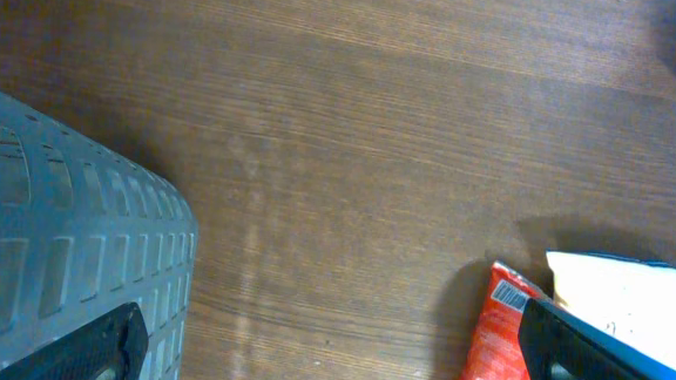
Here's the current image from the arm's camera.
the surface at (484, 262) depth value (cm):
34.4
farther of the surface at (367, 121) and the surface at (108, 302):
surface at (367, 121)
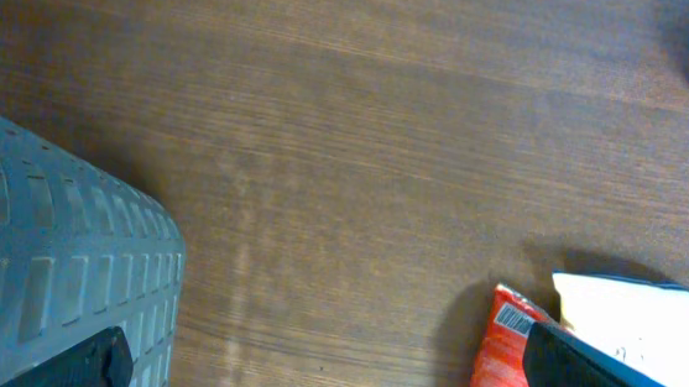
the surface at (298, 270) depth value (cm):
34.5
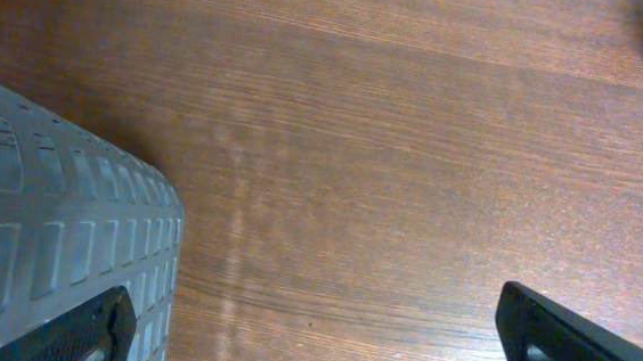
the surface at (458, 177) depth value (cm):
35.1
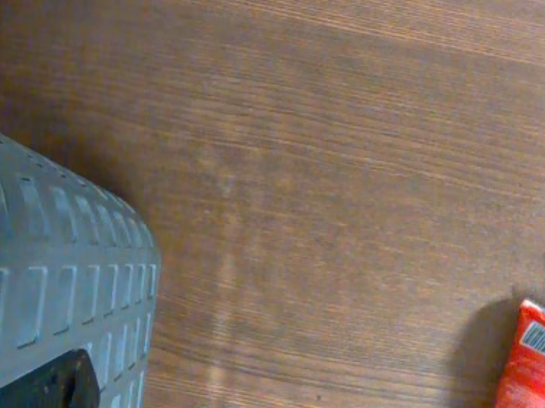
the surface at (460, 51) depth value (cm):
34.8
